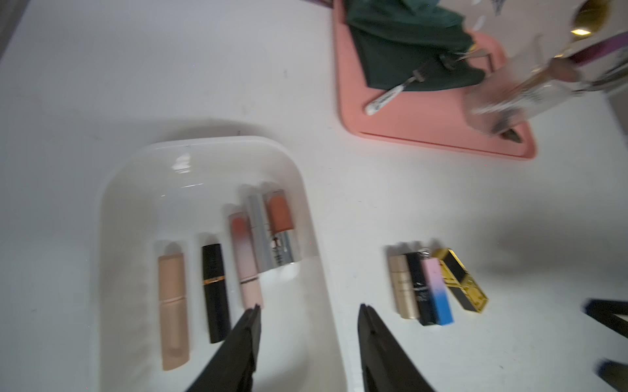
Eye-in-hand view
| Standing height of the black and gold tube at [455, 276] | 0.9 in |
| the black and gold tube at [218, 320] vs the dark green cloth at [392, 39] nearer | The black and gold tube |
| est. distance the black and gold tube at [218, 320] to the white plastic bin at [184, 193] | 4.8 in |
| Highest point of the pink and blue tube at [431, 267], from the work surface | 0.8 in |
